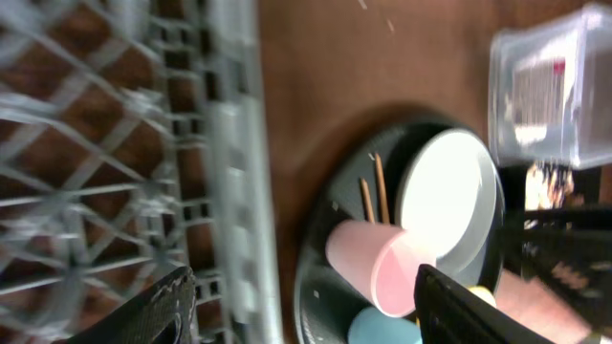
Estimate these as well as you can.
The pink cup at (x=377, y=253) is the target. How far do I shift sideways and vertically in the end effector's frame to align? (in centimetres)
Move the gripper 5.8 cm to the right and 9.9 cm down.

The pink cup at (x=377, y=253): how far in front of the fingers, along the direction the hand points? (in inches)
About 5.0 in along the axis.

